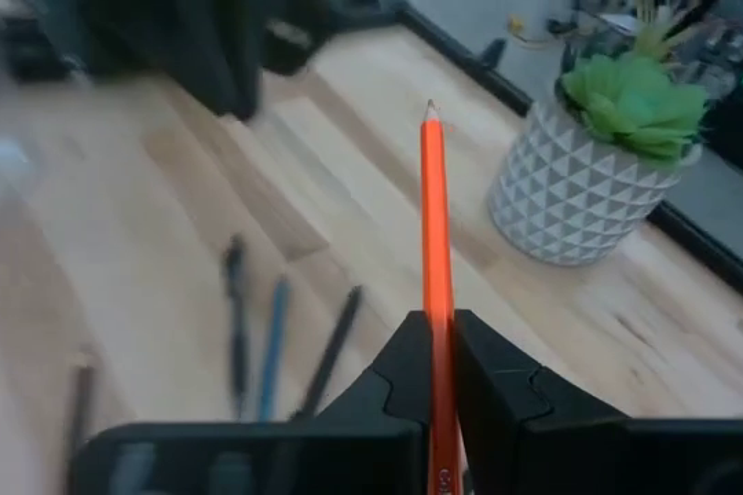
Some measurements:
1. What would you say the width of the green succulent is? (Unit: centimetres)
10.0cm
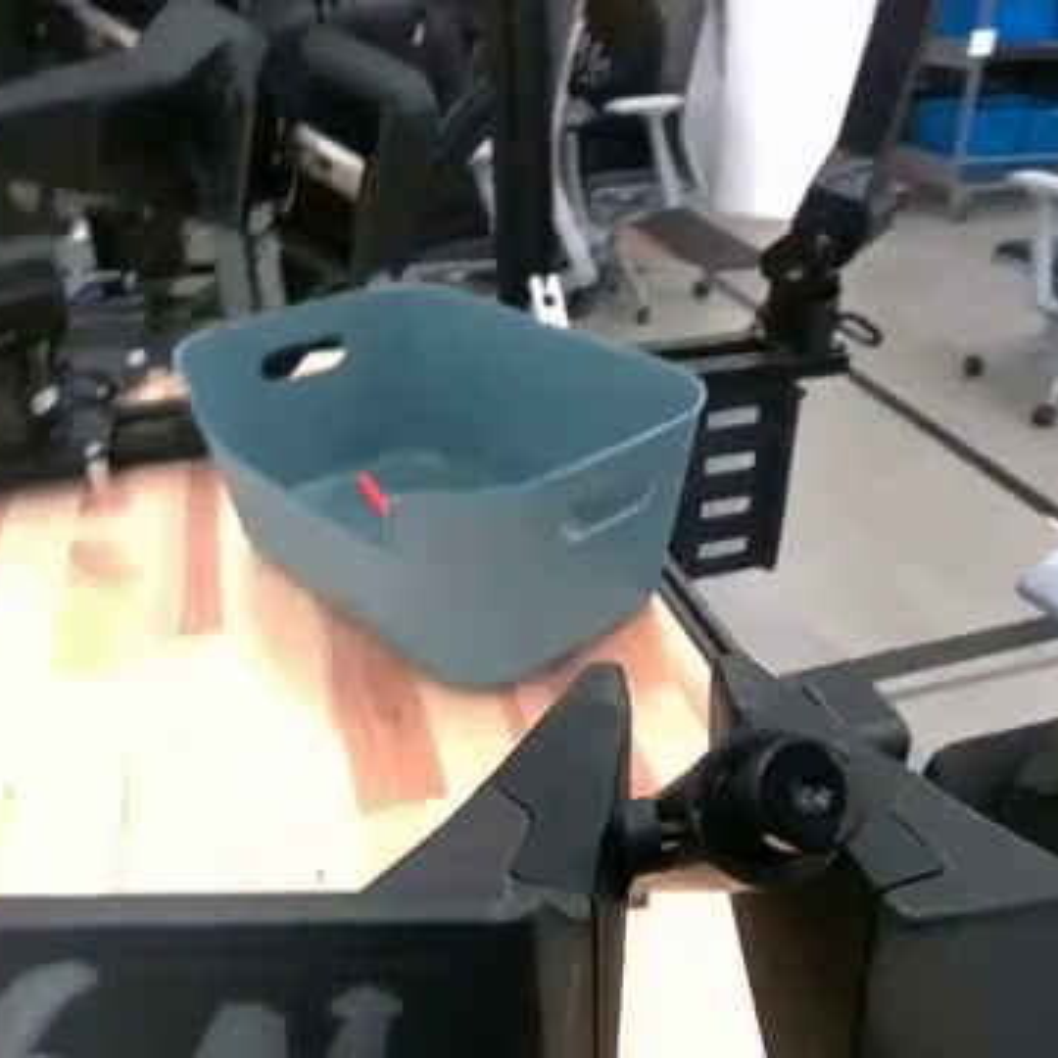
2. What would you say the width of the teal bin near (454, 442) is? (Unit: centimetres)
28.1cm
